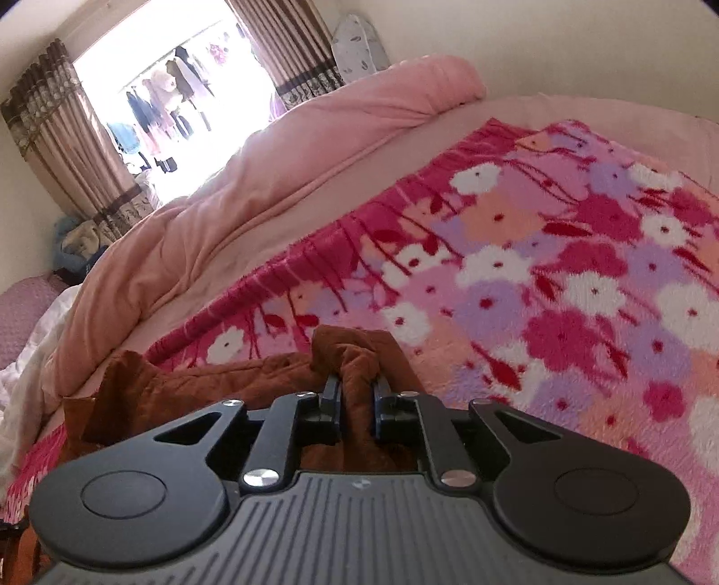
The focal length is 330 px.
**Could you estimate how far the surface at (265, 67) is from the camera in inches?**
71.9 inches.

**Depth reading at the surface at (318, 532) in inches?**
1.7 inches.

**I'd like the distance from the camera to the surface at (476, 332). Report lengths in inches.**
7.3 inches.

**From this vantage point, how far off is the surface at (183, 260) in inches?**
24.9 inches.

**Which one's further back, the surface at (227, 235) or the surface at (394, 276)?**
The surface at (227, 235).

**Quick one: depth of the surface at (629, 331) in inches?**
5.2 inches.

